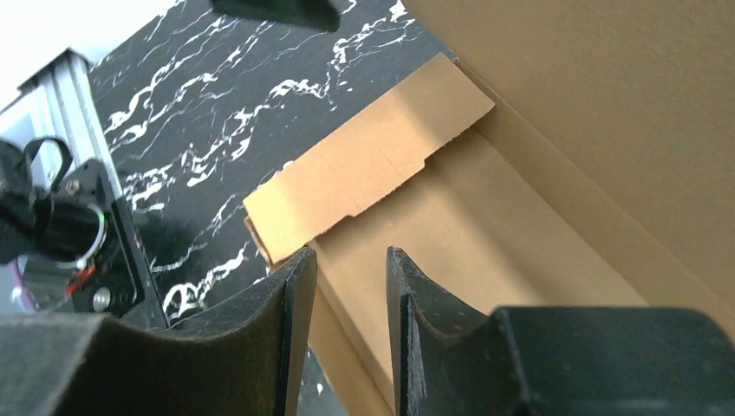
I'd like the distance from the camera to the surface at <48, 174>.
(A) 299 mm
(B) 200 mm
(C) 448 mm
(D) 133 mm
C

Distance, the surface at <48, 174> to the surface at <90, 155>?
(A) 33 mm
(B) 63 mm
(C) 9 mm
(D) 17 mm
B

From the camera's viewpoint, is the surface at <90, 155> closer in than the surface at <465, 117>?
(A) Yes
(B) No
B

distance camera the surface at <636, 283>
(A) 225 mm
(B) 450 mm
A

